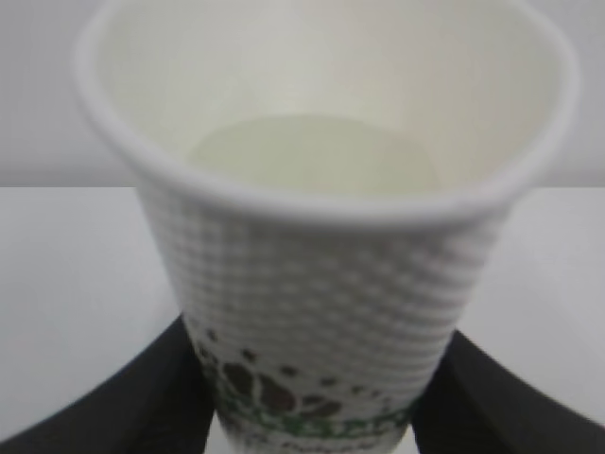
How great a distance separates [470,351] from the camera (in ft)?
0.297

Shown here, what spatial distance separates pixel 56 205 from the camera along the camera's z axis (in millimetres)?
271

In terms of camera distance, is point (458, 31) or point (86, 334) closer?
point (458, 31)

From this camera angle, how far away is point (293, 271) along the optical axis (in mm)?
60

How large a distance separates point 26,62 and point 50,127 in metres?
0.040

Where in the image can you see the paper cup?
(320, 245)

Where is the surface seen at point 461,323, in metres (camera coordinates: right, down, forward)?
(0.070, 0.049, 0.206)

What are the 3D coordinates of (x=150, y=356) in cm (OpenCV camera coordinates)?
(-2.9, 2.8, 9.0)

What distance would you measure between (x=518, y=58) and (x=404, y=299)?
2.22 inches

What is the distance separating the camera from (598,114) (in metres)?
0.294

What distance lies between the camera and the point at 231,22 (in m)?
0.107

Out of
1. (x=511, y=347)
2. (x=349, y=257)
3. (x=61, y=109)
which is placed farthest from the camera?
(x=61, y=109)

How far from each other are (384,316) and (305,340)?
0.012 m

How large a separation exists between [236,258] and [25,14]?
9.90 inches

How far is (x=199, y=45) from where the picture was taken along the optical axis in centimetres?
10.4

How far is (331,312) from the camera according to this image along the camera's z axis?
0.065 m

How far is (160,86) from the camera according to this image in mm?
98
